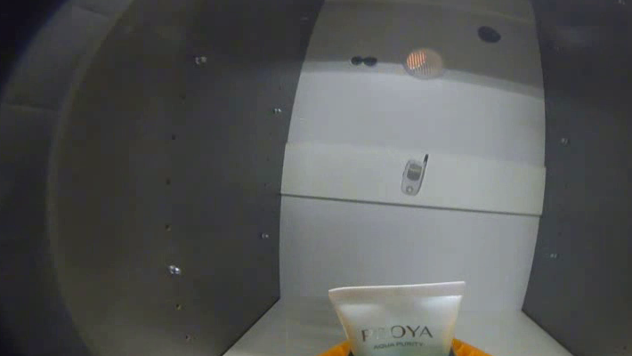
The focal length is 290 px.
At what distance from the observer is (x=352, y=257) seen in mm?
322

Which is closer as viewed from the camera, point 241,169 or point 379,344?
point 379,344

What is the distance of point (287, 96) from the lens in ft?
1.14

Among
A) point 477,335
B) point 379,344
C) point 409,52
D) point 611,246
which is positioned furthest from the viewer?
point 409,52

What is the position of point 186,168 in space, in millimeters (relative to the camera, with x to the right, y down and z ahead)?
(-96, -11, 199)

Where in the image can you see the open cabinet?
[168,177]

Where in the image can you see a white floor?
[293, 328]

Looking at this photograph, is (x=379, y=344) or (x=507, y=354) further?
(x=507, y=354)

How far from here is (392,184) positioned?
0.32 m

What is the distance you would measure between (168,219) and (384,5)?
0.41 meters

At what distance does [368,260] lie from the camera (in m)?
0.32

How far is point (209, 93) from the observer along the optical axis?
0.699 feet

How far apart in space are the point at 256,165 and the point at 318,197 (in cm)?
8.5

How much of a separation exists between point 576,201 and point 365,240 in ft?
0.78

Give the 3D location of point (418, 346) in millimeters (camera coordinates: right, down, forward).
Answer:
(36, 77, 92)

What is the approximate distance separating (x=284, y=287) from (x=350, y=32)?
395mm

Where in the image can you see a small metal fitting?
(413, 175)

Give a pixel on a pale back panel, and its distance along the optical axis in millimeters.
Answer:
(413, 124), 322 millimeters

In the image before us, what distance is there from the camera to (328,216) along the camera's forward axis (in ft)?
1.09

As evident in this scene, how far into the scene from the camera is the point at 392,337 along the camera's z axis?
9.5cm

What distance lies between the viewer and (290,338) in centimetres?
25.5
